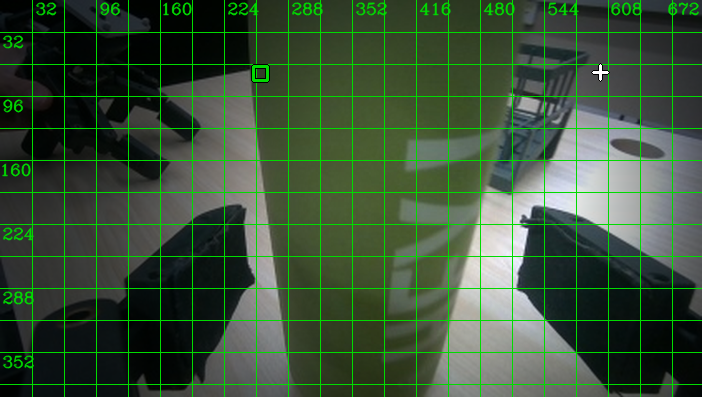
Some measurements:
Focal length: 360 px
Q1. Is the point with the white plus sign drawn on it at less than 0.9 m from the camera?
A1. No.

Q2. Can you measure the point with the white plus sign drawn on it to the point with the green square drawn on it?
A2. 1.68 m.

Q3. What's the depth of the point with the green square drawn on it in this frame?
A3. 0.09 m.

